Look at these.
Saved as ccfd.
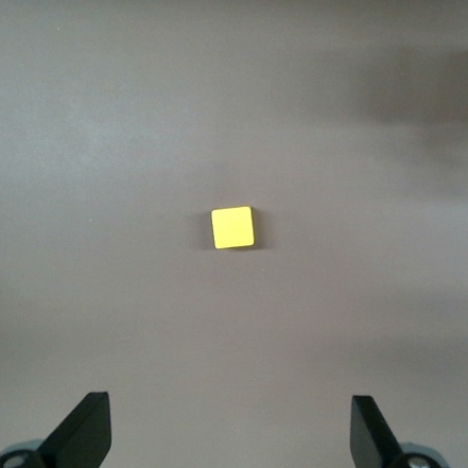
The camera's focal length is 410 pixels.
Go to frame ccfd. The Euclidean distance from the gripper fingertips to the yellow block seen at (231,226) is 37.3cm.
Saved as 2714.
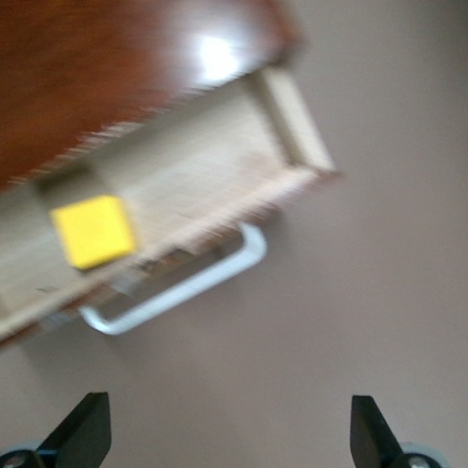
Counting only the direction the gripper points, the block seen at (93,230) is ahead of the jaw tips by 16.6cm.
